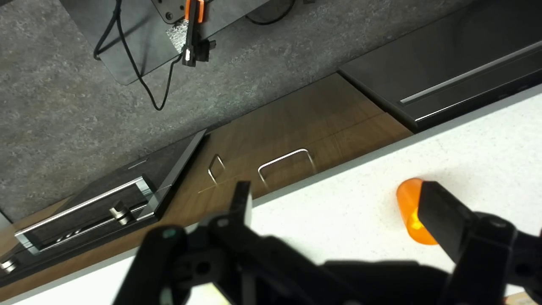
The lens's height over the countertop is 43.0 cm.
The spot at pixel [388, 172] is 0.0 cm above the countertop.
